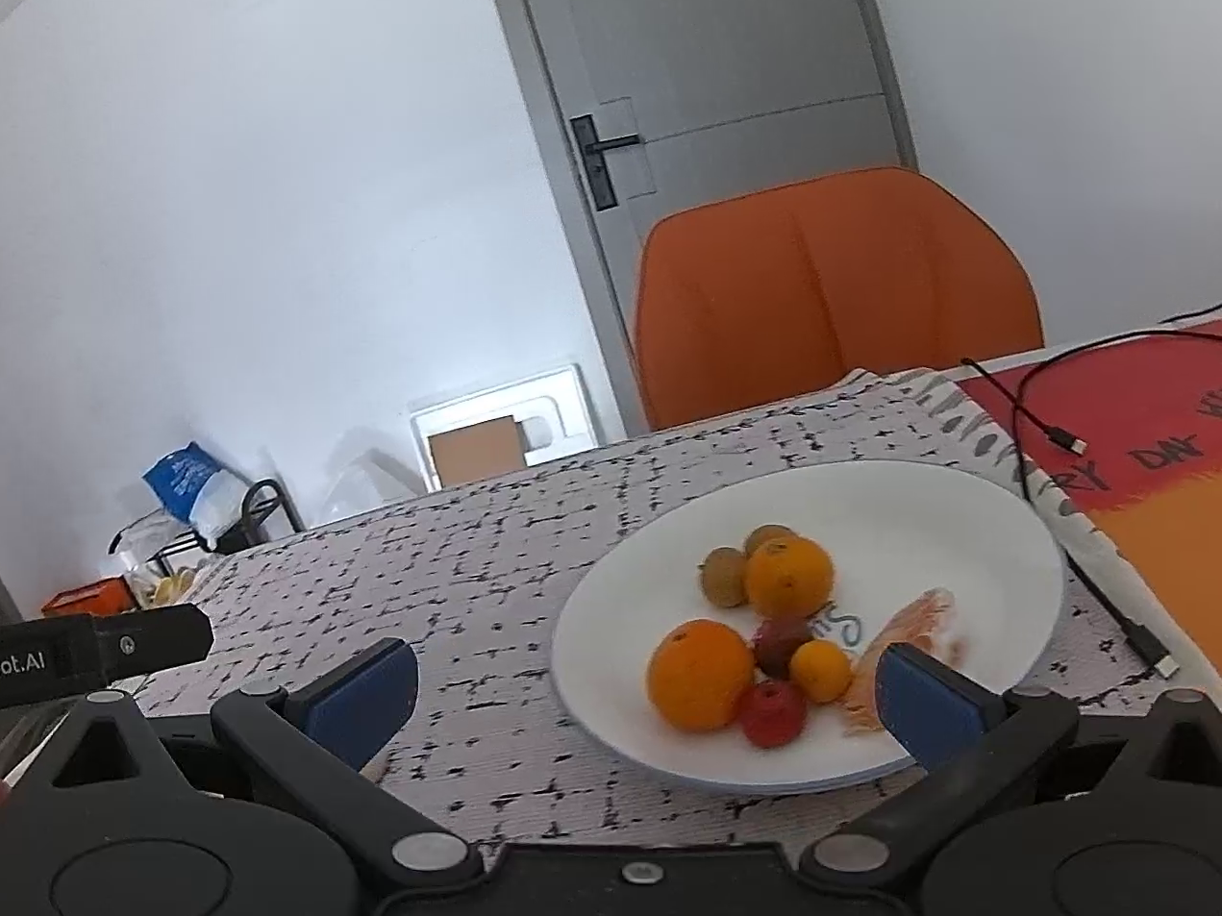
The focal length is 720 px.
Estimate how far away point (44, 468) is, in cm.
185.7
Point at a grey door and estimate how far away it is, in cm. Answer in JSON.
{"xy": [717, 33], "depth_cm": 145.3}
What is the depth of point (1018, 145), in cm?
107.0
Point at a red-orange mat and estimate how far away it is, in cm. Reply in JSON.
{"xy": [1197, 511], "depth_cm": 28.2}
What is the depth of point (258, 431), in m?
1.837
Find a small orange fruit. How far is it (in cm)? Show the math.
Position in the image: (818, 670)
Opposite edges: (803, 694), (839, 649)
Size in pixels = sqrt((839 - 803)^2 + (694 - 649)^2) = 58 px
Real size ≈ 2.1 cm
Distance from the camera = focal length * real size / size in pixels = 720 * 2.1 / 58 = 26.1 cm
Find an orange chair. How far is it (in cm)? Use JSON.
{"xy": [823, 282], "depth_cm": 79.7}
